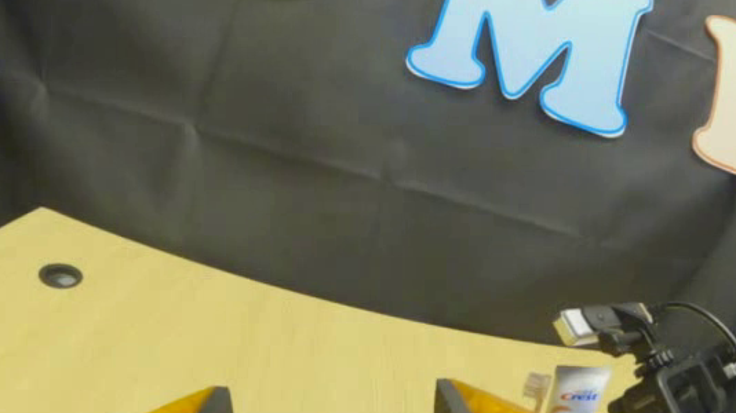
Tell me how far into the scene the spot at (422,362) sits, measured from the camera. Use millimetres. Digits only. 586
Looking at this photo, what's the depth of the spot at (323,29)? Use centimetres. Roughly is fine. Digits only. 70
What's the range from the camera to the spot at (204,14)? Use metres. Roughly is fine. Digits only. 0.68
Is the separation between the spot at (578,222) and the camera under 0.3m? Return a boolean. false
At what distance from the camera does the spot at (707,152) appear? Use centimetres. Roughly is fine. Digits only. 68
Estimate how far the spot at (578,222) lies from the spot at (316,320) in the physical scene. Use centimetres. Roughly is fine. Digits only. 51
